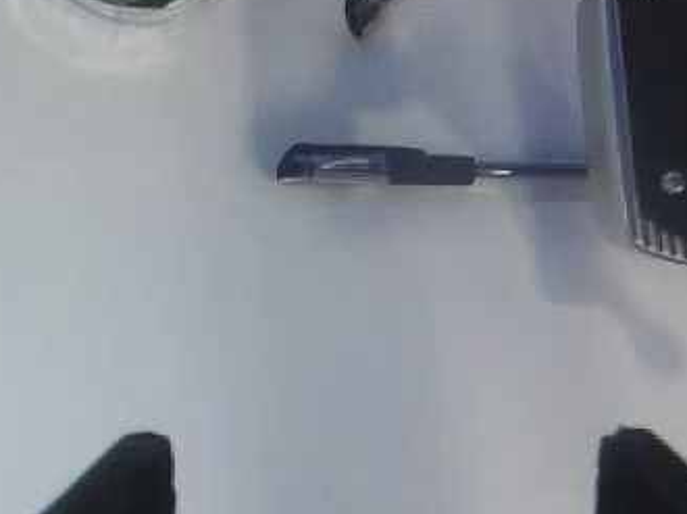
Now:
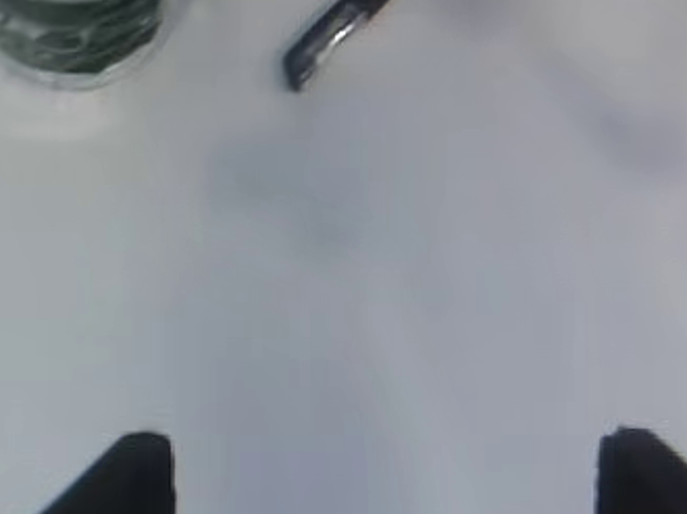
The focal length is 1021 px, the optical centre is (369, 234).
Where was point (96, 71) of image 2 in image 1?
[160, 6]
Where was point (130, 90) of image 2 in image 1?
[188, 28]
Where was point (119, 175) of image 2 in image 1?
[174, 114]
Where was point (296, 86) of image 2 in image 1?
[358, 32]
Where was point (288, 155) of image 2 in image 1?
[343, 101]
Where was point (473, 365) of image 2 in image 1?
[517, 322]
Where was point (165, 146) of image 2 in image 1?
[221, 87]
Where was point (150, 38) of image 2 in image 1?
out of view
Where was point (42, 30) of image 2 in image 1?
out of view
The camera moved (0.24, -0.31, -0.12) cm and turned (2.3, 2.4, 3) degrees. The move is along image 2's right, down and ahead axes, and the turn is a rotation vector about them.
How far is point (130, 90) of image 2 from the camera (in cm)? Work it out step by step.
Match in image 1: (188, 28)
Lens distortion: small
Corrected for the turn = (188, 28) rotated by (-2.3, -2.4, -3) degrees = (135, 80)
Disparity in y = 80 - 90 = -10 px
Pixels from centre = 80 - 234 = -154 px
Depth = (focal length * move down - pixels from centre * move ahead) / disparity = (1021 * (-0.31) - (-154) * (-0.12)) / (-10) = (-316.51 - 18.48) / (-10) = -334.99 / (-10) = 33.5 cm
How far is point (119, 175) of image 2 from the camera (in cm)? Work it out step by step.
Match in image 1: (174, 114)
Lens distortion: small
Corrected for the turn = (174, 114) rotated by (-2.3, -2.4, -3) degrees = (125, 166)
Disparity in y = 166 - 175 = -9 px, too small to triangulate
Estimated depth ~ 33.9 cm
